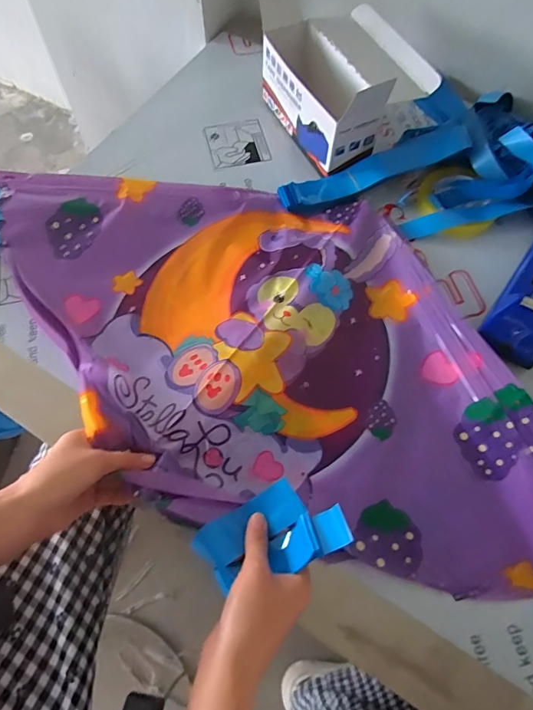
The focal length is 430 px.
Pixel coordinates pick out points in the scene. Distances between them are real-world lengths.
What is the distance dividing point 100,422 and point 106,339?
0.452ft

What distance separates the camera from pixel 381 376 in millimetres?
515

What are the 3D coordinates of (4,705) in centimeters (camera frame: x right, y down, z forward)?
(-21.4, 28.6, 35.8)

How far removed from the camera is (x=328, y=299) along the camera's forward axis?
0.536m

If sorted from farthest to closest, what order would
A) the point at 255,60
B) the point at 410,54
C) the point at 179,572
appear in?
the point at 179,572, the point at 255,60, the point at 410,54

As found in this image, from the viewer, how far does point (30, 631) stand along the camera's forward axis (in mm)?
391

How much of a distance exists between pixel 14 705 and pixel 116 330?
36.4 cm

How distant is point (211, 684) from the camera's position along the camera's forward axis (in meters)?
0.303

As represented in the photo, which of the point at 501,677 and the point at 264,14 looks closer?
the point at 501,677

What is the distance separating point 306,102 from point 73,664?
2.274 feet

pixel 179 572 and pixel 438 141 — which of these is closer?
pixel 438 141

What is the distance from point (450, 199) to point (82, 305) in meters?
0.537

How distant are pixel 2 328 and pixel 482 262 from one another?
0.641 metres

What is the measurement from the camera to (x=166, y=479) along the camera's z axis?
405mm

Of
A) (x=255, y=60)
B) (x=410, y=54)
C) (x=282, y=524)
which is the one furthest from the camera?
(x=255, y=60)

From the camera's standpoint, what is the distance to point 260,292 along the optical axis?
1.781ft

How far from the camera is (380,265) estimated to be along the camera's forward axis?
0.567 m

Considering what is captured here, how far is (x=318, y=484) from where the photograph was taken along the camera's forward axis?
46.3 cm

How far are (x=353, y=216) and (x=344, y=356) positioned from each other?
8.27 inches

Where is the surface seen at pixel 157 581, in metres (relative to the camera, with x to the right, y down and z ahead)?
(-0.208, 0.429, 0.829)

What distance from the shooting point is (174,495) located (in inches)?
15.78

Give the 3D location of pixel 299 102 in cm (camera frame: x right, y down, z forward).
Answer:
(4.6, -35.5, 59.5)

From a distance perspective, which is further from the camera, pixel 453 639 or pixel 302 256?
pixel 302 256
